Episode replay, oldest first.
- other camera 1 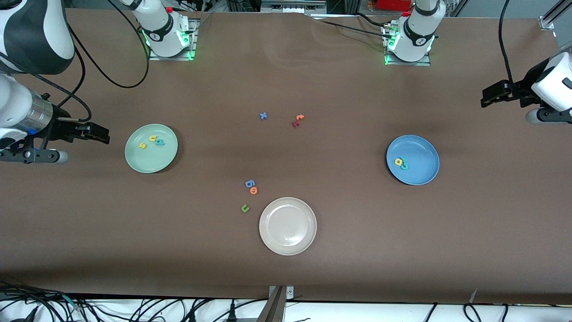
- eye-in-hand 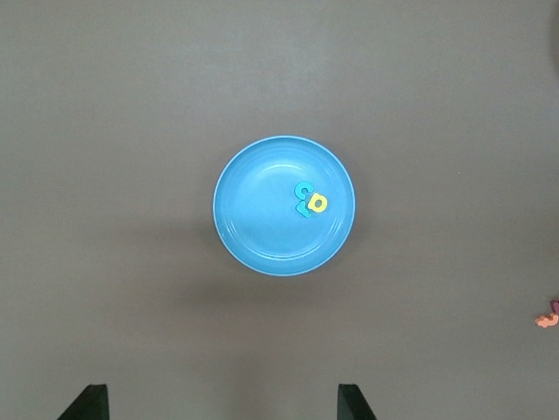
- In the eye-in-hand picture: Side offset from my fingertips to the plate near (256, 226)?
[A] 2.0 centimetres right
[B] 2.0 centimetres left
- [A] 2.0 centimetres right
